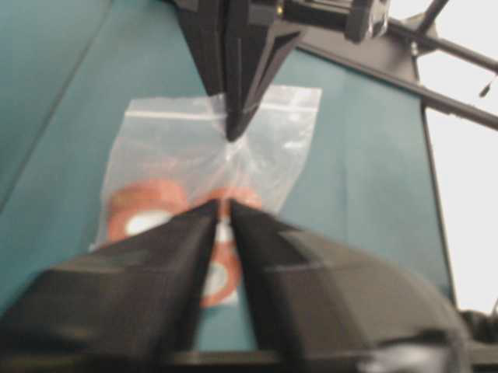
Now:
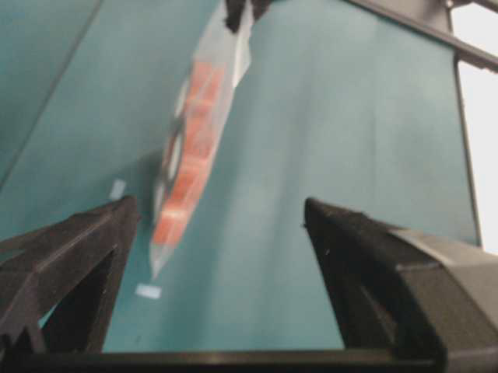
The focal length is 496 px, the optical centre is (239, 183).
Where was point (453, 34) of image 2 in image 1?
[419, 82]
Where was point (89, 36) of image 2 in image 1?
[66, 103]
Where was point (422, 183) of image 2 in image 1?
[393, 230]
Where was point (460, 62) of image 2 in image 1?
[427, 109]
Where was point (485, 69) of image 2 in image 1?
[452, 114]
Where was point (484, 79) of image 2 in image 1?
[451, 124]
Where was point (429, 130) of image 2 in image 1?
[399, 178]
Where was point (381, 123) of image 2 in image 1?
[352, 173]
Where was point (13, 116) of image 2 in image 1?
out of view
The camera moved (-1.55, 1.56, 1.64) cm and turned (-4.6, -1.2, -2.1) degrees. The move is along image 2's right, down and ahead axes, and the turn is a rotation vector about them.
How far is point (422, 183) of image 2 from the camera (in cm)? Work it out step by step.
Same point in image 1: (393, 230)
Lens distortion: small
With the camera's turn undone = (393, 230) rotated by (4.6, 1.2, 2.1) degrees = (403, 196)
Parallax in x = 403 - 422 = -19 px
Pixels from centre = 403 - 239 = 164 px
Depth = (focal length * move right - pixels from centre * move ahead) / parallax = (496 * (-1.55) - 164 * 1.64) / (-19) = (-768.8 - 268.96) / (-19) = -1037.76 / (-19) = 54.6 cm
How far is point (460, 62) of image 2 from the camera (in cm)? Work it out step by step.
Same point in image 1: (427, 109)
Lens distortion: small
With the camera's turn undone = (427, 109) rotated by (4.6, 1.2, 2.1) degrees = (445, 74)
Parallax in x = 445 - 460 = -15 px
Pixels from centre = 445 - 239 = 206 px
Depth = (focal length * move right - pixels from centre * move ahead) / parallax = (496 * (-1.55) - 206 * 1.64) / (-15) = (-768.8 - 337.84) / (-15) = -1106.64 / (-15) = 73.8 cm
